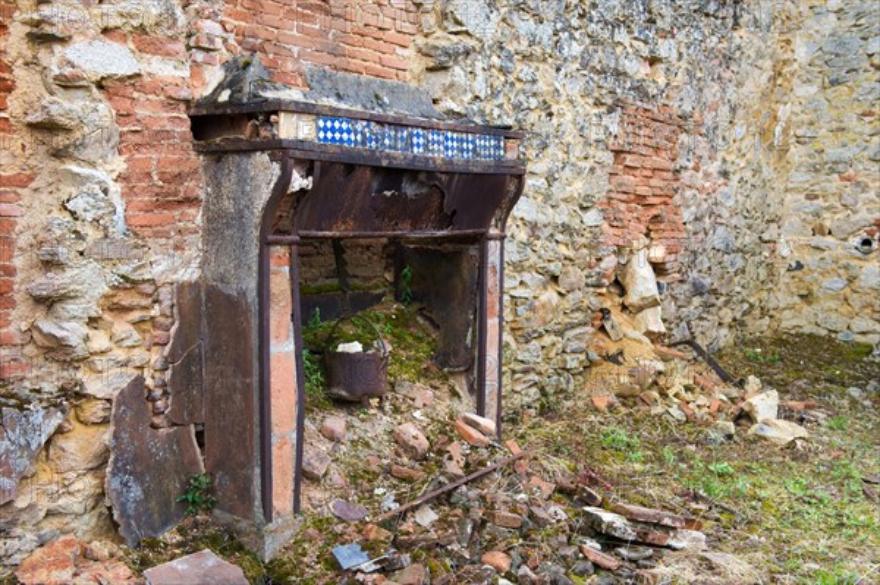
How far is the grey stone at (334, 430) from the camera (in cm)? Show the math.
Opposite edges: (318, 429), (346, 429)
Actual size ≈ 14.2 cm
Apparent size = 346 − 318 = 28 px
Focal length ≈ 860 px
Depth = focal length × actual size ÷ apparent size = 860 × 14.2 ÷ 28 = 436.1 cm
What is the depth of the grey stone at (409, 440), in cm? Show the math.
Opposite edges: (396, 426), (426, 454)
Actual size ≈ 22.1 cm
Apparent size = √((426 − 396)² + (454 − 426)²) = 41 px
Depth = focal length × actual size ÷ apparent size = 860 × 22.1 ÷ 41 = 463.6 cm
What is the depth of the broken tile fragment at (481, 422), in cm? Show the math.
Opposite edges: (461, 414), (496, 432)
Actual size ≈ 22.9 cm
Apparent size = √((496 − 461)² + (432 − 414)²) = 39 px
Depth = focal length × actual size ÷ apparent size = 860 × 22.9 ÷ 39 = 505.0 cm
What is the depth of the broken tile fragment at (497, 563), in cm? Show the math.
Opposite edges: (482, 554), (510, 569)
Actual size ≈ 14.1 cm
Apparent size = √((510 − 482)² + (569 − 554)²) = 32 px
Depth = focal length × actual size ÷ apparent size = 860 × 14.1 ÷ 32 = 378.9 cm
